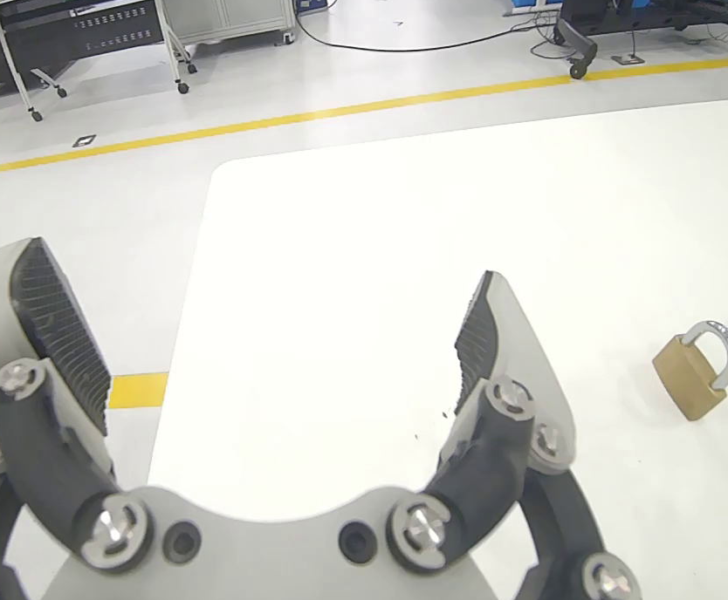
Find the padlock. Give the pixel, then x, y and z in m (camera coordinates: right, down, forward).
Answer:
[698,376], at (0.202, 0.046, 0.290)

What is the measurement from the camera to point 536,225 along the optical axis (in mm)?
422

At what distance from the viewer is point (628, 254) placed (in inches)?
15.64

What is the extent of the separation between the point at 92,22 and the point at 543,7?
9.549ft

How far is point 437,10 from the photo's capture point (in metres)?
2.955

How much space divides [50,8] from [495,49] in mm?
2693

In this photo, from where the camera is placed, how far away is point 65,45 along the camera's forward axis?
87.30 inches

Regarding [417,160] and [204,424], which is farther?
[417,160]

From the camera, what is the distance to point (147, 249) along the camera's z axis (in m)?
1.467

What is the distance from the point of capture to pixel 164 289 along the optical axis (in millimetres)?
1340

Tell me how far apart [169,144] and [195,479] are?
211.6cm

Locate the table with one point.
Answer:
(347,215)

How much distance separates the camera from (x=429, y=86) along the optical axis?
216.9cm

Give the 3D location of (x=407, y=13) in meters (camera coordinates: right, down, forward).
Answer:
(0.340, -2.094, 2.946)

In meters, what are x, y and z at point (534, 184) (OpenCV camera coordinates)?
(0.176, -0.121, 0.461)

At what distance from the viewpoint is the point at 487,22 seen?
270.0 centimetres

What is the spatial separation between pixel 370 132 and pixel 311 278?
1.715 m

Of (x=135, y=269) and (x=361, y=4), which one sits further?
(x=361, y=4)

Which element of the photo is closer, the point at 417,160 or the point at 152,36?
the point at 417,160
